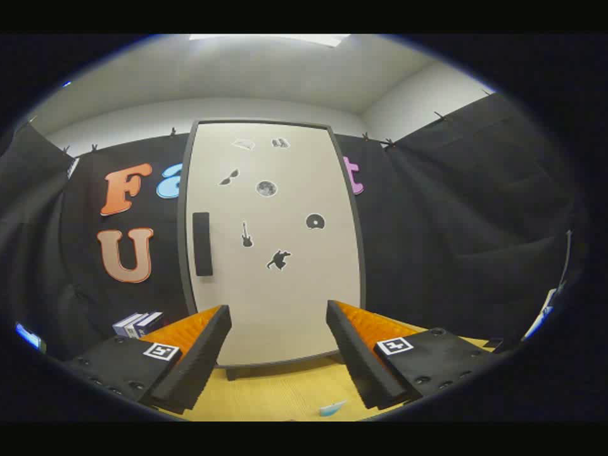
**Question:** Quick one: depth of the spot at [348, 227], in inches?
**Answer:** I'd estimate 19.0 inches.

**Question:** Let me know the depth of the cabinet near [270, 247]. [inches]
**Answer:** About 16.3 inches from the camera.

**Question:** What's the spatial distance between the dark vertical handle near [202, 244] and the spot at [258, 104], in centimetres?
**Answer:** My estimate is 245.0 centimetres.

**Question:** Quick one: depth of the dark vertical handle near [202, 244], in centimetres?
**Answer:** Around 35.1 centimetres.

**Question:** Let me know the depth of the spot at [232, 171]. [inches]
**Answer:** Depth: 16.6 inches.

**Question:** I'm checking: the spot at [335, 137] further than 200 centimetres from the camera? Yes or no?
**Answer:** No.

